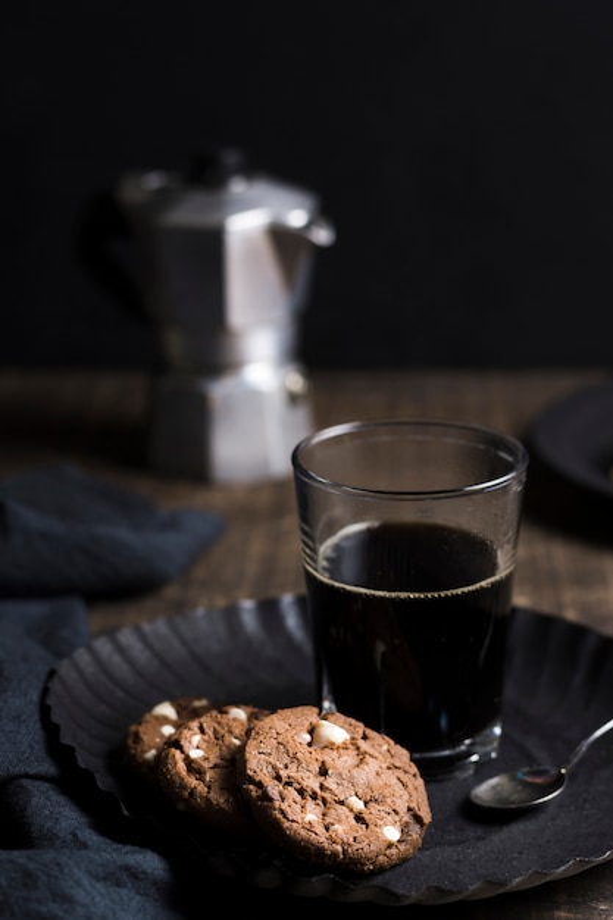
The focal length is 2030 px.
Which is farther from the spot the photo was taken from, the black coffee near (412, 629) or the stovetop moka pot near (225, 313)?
the stovetop moka pot

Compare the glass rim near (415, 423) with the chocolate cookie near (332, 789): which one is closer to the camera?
Pretty sure it's the chocolate cookie.

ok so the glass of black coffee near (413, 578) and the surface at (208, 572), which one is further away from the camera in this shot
the surface at (208, 572)

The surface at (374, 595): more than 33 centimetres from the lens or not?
yep

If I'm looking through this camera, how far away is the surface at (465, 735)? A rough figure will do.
Looks like 65 centimetres.

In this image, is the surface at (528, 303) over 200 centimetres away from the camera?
nope

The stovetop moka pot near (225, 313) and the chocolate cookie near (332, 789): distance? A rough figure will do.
About 38 centimetres apart.

